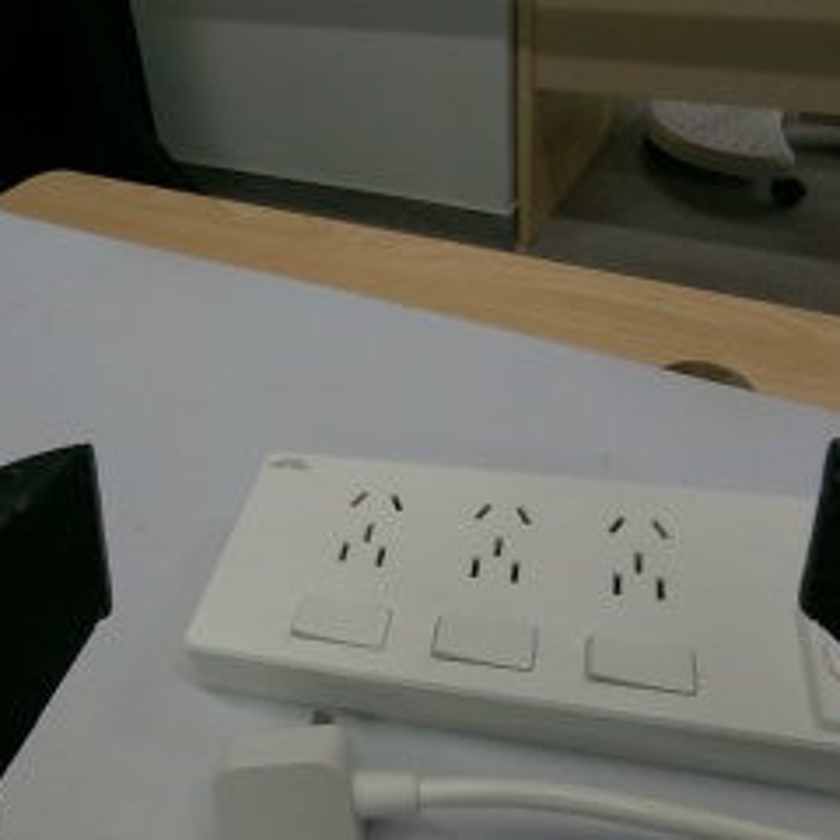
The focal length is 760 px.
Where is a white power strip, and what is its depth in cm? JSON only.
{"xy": [558, 614], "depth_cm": 22.8}
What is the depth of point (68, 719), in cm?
24.7
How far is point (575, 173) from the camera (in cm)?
172.7
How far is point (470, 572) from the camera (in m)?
0.243
